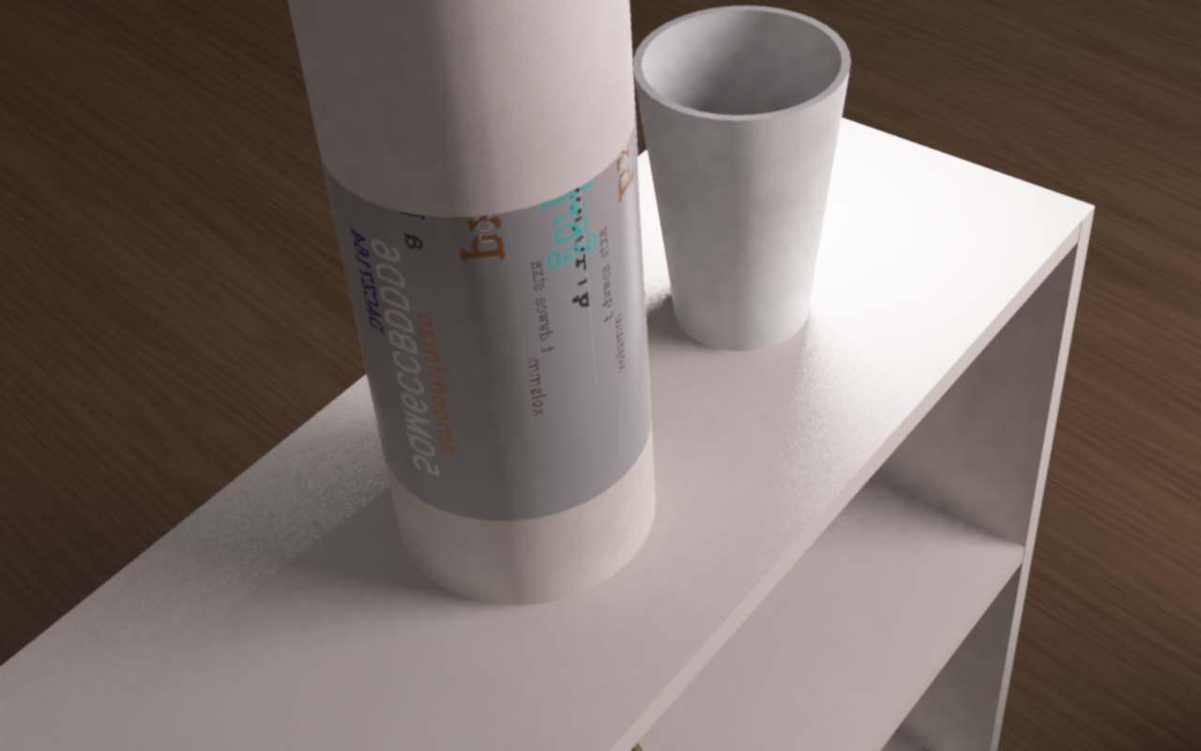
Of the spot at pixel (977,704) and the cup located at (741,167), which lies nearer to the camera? The cup located at (741,167).
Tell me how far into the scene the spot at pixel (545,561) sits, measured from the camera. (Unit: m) Roughly 0.507 m.
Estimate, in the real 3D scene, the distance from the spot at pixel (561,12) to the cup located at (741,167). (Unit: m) Roughly 0.161 m.
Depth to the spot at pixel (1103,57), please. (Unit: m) Roughly 1.487 m.
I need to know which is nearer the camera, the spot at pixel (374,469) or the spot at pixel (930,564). The spot at pixel (374,469).
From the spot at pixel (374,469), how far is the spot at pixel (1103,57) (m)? Roughly 1.115 m.
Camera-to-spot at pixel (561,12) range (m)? Roughly 0.388 m.
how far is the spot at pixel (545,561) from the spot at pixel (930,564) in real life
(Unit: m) Roughly 0.326 m.
